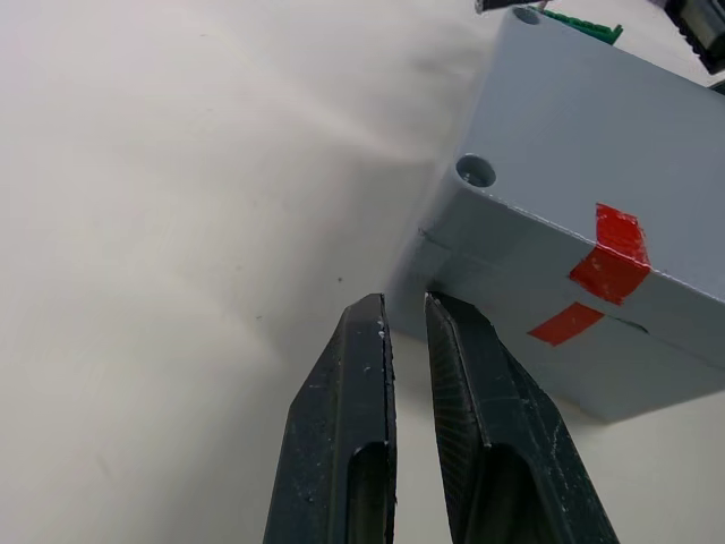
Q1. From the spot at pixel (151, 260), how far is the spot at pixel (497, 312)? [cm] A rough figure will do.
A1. 9 cm

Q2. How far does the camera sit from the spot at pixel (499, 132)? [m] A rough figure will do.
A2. 0.08 m

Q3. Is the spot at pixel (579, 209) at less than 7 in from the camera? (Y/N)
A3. Y

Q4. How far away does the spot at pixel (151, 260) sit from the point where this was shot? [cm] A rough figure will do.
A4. 12 cm

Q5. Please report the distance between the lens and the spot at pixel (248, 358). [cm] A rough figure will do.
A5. 11 cm

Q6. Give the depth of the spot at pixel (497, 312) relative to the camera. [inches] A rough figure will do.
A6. 4 in

